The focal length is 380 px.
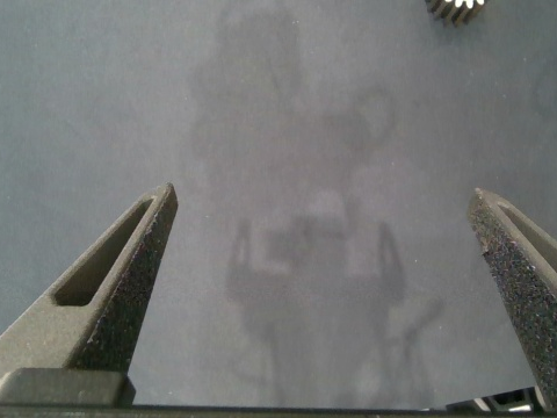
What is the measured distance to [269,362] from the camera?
11.33 inches

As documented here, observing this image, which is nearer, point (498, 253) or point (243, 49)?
point (498, 253)

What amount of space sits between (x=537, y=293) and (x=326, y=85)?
23.1cm

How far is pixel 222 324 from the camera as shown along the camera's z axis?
29.0 cm

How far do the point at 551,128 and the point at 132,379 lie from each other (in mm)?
372

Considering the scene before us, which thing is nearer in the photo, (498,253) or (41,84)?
(498,253)

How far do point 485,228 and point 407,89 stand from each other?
7.78 inches

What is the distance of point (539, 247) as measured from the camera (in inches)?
3.75

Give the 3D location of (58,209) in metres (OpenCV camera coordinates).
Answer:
(-0.170, 0.001, 0.296)

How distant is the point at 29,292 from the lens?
0.975ft

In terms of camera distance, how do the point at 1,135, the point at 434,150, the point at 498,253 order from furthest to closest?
the point at 1,135
the point at 434,150
the point at 498,253

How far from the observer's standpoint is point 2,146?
0.299m

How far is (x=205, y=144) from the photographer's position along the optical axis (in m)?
0.290

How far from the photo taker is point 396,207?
28.1 centimetres

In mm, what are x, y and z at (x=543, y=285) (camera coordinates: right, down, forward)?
(60, 17, 83)

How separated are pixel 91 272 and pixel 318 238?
0.211 meters

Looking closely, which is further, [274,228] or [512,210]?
[274,228]

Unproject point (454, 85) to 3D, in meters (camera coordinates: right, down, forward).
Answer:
(0.133, -0.093, 0.278)

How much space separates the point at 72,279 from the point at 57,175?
0.824 feet

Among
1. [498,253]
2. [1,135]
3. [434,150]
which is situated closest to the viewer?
[498,253]

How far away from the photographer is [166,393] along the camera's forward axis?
11.54 inches

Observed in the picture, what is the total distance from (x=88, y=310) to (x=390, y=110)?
25.7cm

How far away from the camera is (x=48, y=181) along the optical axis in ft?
0.974
